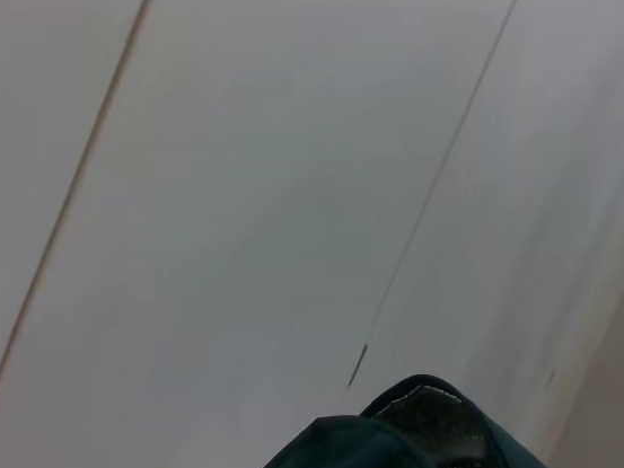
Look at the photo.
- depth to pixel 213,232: 0.43 m
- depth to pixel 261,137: 0.43 m
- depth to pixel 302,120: 0.45 m
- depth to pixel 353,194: 0.53 m
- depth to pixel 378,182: 0.55 m
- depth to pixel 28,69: 0.30 m
